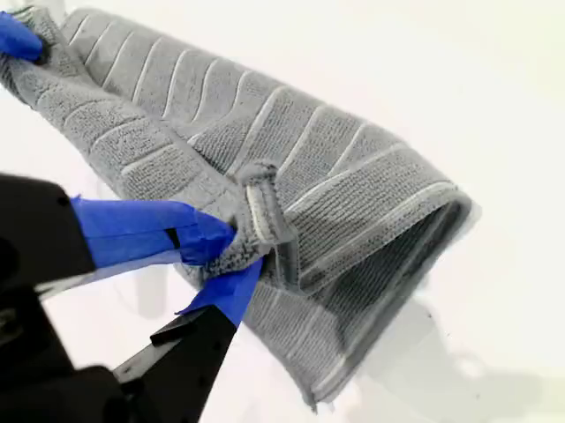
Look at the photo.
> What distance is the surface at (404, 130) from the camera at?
186 millimetres
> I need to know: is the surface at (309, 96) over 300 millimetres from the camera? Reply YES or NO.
NO
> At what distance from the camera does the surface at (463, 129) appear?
173 millimetres
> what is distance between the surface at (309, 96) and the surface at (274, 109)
20 millimetres
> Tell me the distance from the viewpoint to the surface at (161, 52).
243 millimetres
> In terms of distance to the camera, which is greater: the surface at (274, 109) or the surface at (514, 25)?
The surface at (274, 109)
